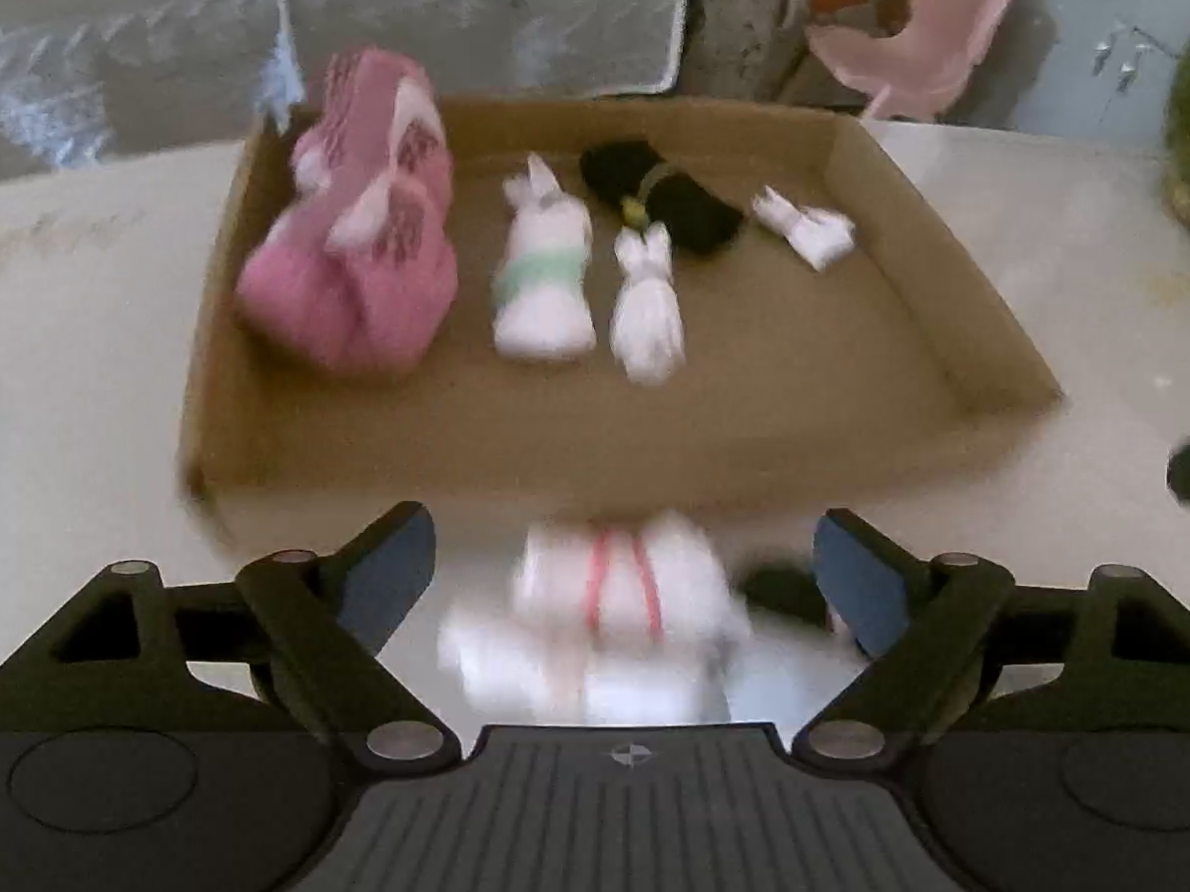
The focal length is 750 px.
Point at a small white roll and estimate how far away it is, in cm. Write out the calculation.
Position in the image: (807, 228)
Opposite edges: (765, 187), (844, 255)
Span in pixels = √((844 - 765)² + (255 - 187)²) = 104 px
True span ≈ 5.5 cm
Distance from the camera = focal length · true span / span in pixels = 750 · 5.5 / 104 = 39.7 cm
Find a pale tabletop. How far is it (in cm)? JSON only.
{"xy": [33, 369], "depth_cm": 25.8}
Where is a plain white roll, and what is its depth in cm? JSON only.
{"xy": [647, 309], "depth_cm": 29.8}
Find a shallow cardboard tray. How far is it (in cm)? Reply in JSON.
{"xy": [951, 309], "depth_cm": 33.4}
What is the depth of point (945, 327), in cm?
33.9
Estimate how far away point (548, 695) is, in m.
0.20
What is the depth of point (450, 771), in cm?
5.6
